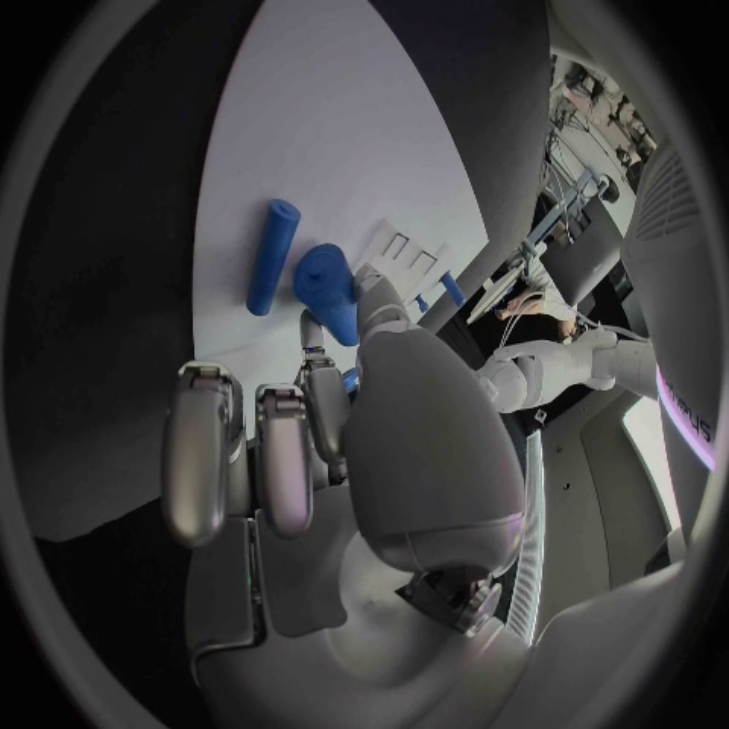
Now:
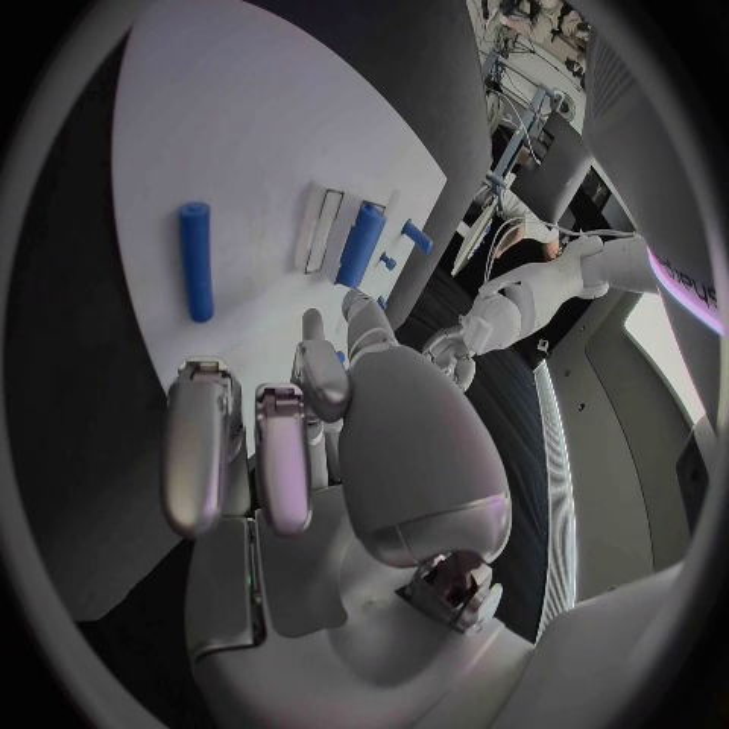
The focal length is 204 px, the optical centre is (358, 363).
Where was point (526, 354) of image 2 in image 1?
[523, 421]
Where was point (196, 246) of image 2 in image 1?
[278, 247]
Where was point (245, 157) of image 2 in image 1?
[339, 176]
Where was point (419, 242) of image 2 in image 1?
[451, 291]
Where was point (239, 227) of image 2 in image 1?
[313, 238]
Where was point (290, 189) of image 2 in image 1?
[365, 219]
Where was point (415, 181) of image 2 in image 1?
[462, 238]
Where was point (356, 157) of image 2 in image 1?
[424, 206]
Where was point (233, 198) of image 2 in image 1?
[316, 210]
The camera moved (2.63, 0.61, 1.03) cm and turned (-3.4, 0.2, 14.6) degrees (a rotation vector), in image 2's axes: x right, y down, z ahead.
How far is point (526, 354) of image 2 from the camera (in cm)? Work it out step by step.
In image 1: (523, 421)
Lens distortion: too large to triangulate
Depth by eye ~ 228.7 cm
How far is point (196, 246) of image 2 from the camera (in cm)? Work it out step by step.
In image 1: (278, 247)
Lens distortion: too large to triangulate
Depth by eye ~ 6.8 cm
